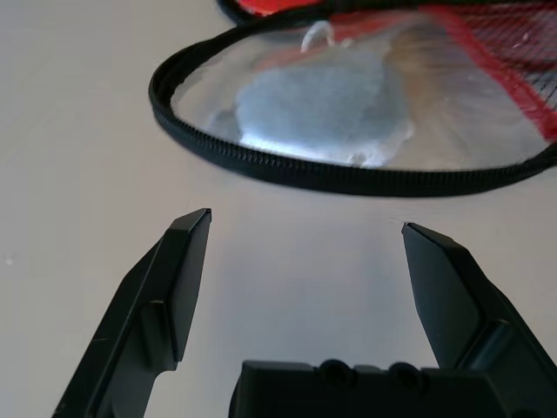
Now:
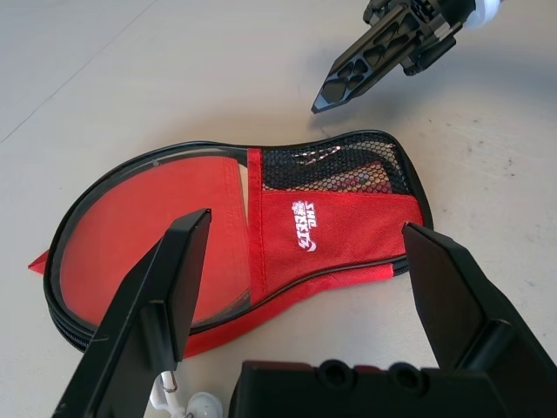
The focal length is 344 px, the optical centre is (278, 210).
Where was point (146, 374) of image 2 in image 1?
on the gripper
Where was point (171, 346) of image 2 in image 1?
on the gripper
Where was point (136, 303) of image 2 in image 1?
on the gripper
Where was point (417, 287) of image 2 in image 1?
on the gripper
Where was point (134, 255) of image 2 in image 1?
out of view
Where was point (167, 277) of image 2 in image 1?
on the gripper
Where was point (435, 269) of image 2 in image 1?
on the gripper
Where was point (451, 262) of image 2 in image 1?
on the gripper
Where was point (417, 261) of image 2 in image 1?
on the gripper
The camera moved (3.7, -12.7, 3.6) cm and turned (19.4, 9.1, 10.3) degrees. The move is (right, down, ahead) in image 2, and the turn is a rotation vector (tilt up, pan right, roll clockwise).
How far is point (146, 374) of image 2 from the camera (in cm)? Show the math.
Same point in image 1: it moves with the camera, so can't triangulate
Depth: about 8.1 cm
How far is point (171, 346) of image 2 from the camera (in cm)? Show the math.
Same point in image 1: it moves with the camera, so can't triangulate
Depth: about 8.6 cm
